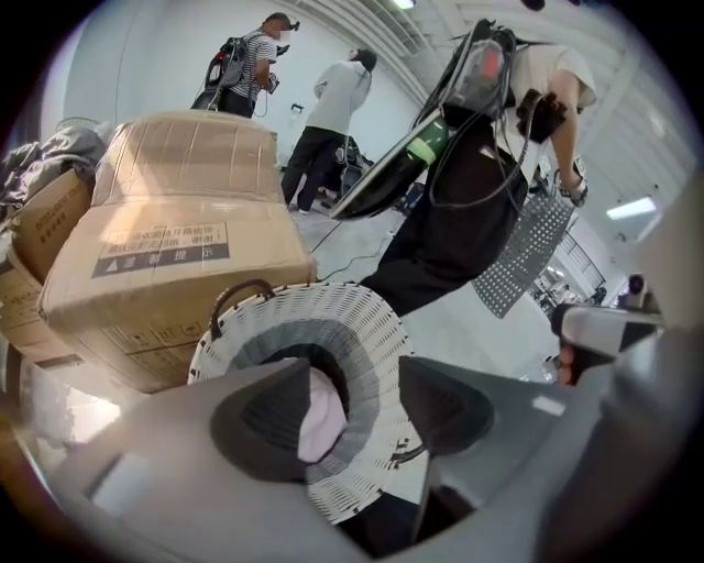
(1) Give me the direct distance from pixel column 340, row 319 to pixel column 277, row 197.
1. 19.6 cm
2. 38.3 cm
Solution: 2
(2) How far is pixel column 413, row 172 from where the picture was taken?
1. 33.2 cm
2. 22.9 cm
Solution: 1
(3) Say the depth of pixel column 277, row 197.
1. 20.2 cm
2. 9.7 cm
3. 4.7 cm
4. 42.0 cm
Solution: 4
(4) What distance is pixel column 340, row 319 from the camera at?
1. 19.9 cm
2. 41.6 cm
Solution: 2
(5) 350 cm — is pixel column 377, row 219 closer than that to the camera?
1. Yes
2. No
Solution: 1
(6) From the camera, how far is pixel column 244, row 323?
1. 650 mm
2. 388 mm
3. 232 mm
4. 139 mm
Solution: 3
